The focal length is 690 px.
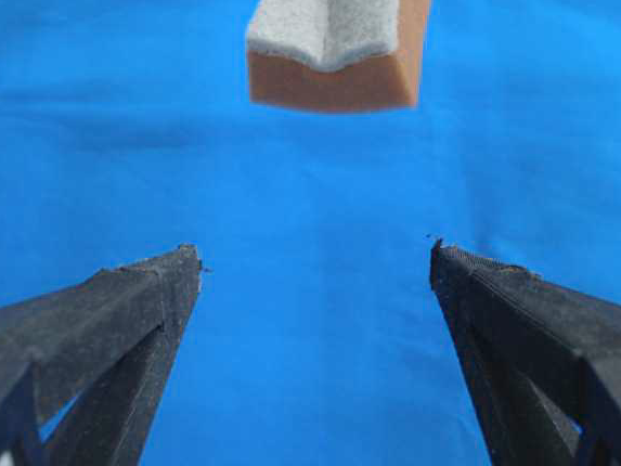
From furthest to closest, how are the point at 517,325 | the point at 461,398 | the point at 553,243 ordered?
the point at 553,243
the point at 461,398
the point at 517,325

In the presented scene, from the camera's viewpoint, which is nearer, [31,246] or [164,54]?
[31,246]

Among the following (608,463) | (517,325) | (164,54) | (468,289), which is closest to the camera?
(608,463)

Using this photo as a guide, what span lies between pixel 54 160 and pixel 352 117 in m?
0.16

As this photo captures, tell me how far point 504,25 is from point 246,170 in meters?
0.18

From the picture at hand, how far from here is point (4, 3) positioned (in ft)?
1.37

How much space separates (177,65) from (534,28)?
0.693 feet

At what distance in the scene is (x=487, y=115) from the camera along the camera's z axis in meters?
0.38

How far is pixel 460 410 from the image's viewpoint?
11.93 inches

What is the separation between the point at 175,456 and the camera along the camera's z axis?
296mm

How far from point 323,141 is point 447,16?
11.6 cm

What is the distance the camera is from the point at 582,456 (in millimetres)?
92

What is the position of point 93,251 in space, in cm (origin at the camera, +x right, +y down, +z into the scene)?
(-10.8, 0.9, 34.4)

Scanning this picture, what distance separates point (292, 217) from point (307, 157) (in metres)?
0.04

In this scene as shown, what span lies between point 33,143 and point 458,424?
0.864 feet

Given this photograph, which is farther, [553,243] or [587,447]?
[553,243]

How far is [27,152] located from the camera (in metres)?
0.37

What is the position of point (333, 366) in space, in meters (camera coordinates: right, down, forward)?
(0.010, 0.061, 0.314)

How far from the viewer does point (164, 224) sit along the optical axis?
1.150 feet

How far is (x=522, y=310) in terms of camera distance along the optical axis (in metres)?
0.11

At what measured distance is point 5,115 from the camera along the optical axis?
38.2cm

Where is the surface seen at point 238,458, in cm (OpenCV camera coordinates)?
(-3.1, 9.7, 29.5)

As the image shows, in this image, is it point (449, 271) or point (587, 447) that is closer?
point (587, 447)
